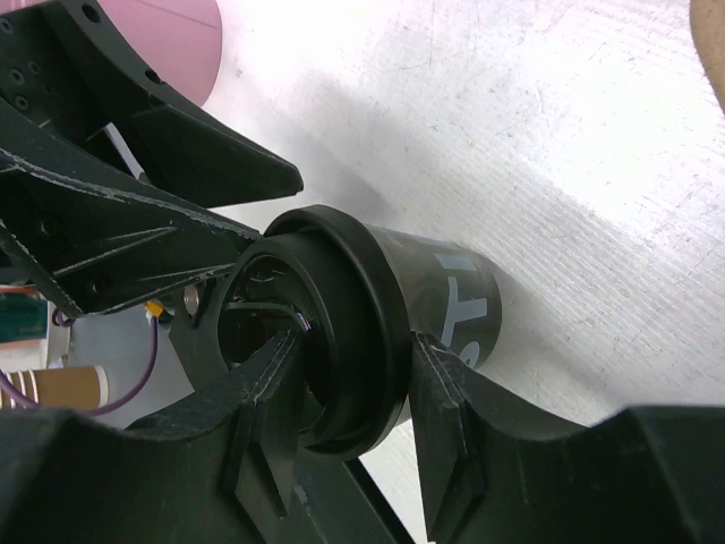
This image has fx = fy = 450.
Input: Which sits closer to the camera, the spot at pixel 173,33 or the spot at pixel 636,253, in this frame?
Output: spot at pixel 636,253
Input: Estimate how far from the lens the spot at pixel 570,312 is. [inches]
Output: 7.3
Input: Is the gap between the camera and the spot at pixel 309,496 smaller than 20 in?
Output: Yes.
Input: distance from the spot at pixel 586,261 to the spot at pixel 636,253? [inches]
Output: 0.7
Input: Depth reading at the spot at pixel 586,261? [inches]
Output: 7.1
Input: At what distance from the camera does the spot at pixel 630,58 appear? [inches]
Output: 6.5
